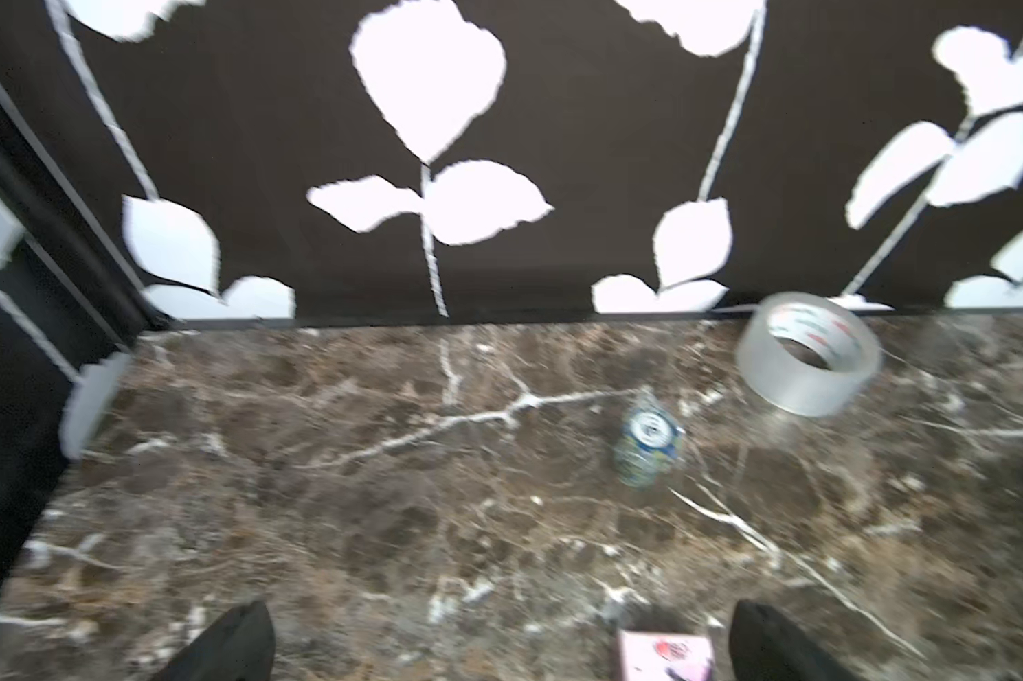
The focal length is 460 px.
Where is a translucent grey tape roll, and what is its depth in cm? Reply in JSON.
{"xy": [809, 389], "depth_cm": 38.1}
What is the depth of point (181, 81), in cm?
31.6
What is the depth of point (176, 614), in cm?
29.1
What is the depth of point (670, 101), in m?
0.344
